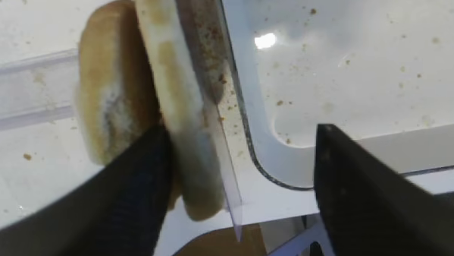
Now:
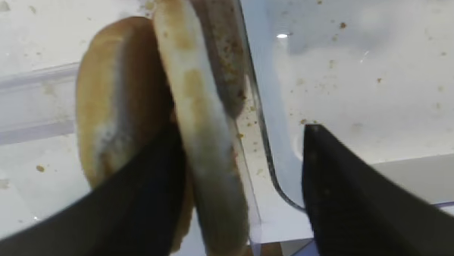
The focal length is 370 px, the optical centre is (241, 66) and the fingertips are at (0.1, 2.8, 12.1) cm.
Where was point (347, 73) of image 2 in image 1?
[318, 56]
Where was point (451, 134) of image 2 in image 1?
[414, 111]
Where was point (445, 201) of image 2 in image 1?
[411, 171]
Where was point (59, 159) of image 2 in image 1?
[46, 147]
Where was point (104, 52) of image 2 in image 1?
[103, 27]
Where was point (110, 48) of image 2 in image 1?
[108, 23]
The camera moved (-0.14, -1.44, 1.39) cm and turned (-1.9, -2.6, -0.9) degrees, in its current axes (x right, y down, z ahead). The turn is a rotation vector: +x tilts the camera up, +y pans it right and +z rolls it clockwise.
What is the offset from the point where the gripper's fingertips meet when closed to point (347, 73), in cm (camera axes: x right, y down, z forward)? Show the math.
In image 1: (318, 56)
Lens distortion: small
With the camera's turn undone = (318, 56) rotated by (1.9, 2.6, 0.9) degrees = (336, 45)
Parallax in y = 45 - 73 = -28 px
Pixels from centre = 45 - 66 = -21 px
Depth = (focal length * move down - pixels from centre * move ahead) / parallax = (370 * (-1.44) - (-21) * 1.39) / (-28) = (-532.8 - (-29.19)) / (-28) = -503.61 / (-28) = 18.0 cm
Right of the camera = (x - centre x) * depth / focal length = (347 - 241) * 18.0 / 370 = 5.2 cm
Down from the camera = (y - centre y) * depth / focal length = (73 - 66) * 18.0 / 370 = 0.3 cm
Offset = (right, down, depth) - fingertips = (5.2, 0.3, 18.0) - (0.1, 2.8, 12.1) = (5.1, -2.5, 5.9) cm
Would the fingertips close on that exact spot? no
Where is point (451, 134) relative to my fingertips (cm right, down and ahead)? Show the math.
In image 1: (414, 111)
Lens distortion: small
With the camera's turn undone = (414, 111) rotated by (1.9, 2.6, 0.9) degrees = (434, 102)
Parallax in y = 102 - 134 = -32 px
Pixels from centre = 102 - 66 = 36 px
Depth = (focal length * move down - pixels from centre * move ahead) / parallax = (370 * (-1.44) - 36 * 1.39) / (-32) = (-532.8 - 50.04) / (-32) = -582.84 / (-32) = 18.2 cm
Right of the camera = (x - centre x) * depth / focal length = (451 - 241) * 18.2 / 370 = 10.3 cm
Down from the camera = (y - centre y) * depth / focal length = (134 - 66) * 18.2 / 370 = 3.3 cm
Offset = (right, down, depth) - fingertips = (10.3, 3.3, 18.2) - (0.1, 2.8, 12.1) = (10.2, 0.5, 6.1) cm
Would the fingertips close on that exact spot? no
